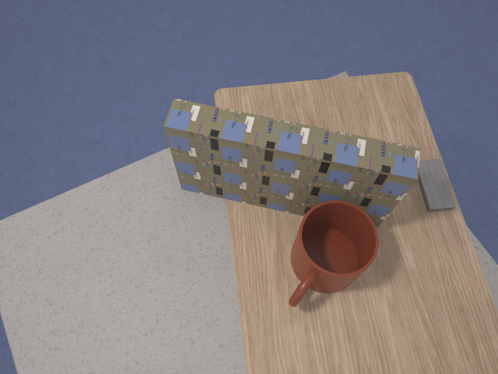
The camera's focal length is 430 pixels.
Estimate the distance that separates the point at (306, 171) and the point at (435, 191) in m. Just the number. 0.20
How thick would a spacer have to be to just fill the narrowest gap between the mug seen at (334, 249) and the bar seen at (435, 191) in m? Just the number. 0.10
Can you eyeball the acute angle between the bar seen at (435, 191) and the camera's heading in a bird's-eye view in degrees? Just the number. 8
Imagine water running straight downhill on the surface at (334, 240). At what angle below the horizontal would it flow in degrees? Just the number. 0
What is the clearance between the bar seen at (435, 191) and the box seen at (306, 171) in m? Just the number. 0.06
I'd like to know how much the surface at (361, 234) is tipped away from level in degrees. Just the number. 90
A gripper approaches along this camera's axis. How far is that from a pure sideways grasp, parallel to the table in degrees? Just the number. 65
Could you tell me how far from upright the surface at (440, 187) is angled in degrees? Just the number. 90
